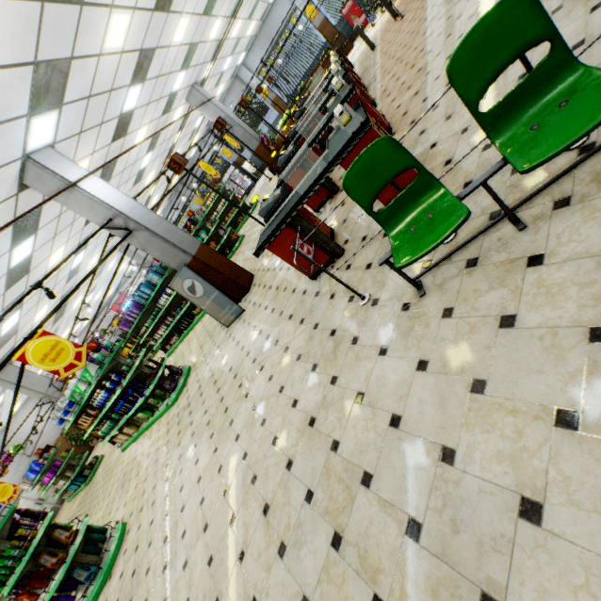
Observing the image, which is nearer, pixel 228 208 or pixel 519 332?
pixel 519 332

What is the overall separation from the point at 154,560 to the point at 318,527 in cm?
341

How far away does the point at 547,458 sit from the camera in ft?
4.52

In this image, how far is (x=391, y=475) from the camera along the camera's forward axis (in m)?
1.96

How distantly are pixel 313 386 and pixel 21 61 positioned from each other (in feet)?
20.3

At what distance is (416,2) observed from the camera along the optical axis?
9.27 meters

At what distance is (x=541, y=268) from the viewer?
186 centimetres

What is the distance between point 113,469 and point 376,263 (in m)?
11.7

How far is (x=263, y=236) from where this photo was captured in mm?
4430

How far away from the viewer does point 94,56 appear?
19.1 feet

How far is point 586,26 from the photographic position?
2.63 metres

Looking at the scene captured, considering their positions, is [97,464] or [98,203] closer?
[98,203]

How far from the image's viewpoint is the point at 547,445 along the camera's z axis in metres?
1.40

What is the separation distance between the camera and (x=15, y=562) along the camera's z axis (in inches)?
187

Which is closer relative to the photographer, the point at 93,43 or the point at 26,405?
the point at 93,43

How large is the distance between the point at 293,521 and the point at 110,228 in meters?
6.43

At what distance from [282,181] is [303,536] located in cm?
539

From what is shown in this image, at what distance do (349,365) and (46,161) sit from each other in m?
7.08

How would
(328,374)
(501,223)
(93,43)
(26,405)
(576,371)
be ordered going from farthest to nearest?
1. (26,405)
2. (93,43)
3. (328,374)
4. (501,223)
5. (576,371)

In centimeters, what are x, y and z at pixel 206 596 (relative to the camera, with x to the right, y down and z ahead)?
(-88, 278, 283)

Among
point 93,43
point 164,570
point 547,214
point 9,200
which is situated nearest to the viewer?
point 547,214

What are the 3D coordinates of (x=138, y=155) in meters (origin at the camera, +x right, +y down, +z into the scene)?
(-6.24, -5.55, 11.57)

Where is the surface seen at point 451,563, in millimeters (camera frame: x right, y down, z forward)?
(735, 1280, 1466)
